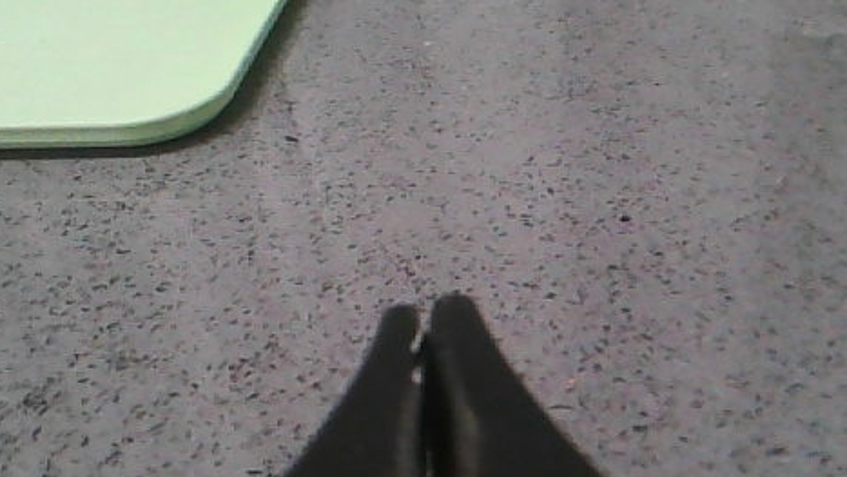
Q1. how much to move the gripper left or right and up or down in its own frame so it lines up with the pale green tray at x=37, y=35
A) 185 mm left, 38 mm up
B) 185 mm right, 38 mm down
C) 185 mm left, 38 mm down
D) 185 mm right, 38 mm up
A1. C)

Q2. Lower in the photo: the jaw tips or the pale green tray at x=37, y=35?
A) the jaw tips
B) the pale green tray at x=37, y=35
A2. A)

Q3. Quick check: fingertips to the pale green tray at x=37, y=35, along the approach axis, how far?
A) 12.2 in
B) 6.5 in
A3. A)

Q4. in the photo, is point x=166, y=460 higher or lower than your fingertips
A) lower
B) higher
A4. A)

